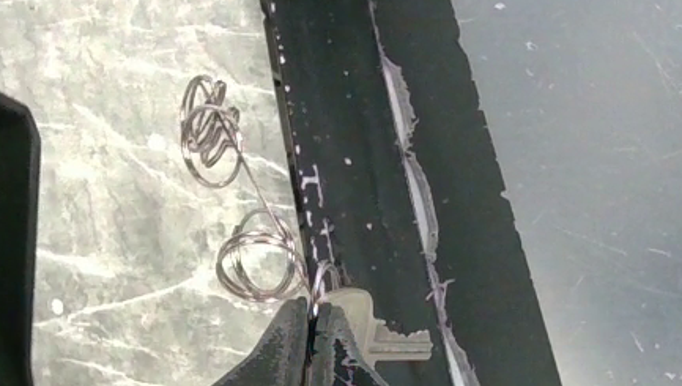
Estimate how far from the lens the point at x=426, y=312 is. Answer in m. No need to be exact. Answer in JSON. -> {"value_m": 0.36}
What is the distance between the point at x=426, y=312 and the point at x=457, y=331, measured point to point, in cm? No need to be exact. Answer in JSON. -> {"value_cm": 2}
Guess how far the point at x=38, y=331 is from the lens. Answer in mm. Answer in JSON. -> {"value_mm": 352}
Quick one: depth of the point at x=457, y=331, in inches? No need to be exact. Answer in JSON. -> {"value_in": 14}
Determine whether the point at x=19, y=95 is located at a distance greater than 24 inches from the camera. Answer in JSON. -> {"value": false}
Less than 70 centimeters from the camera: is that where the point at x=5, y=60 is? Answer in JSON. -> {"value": true}
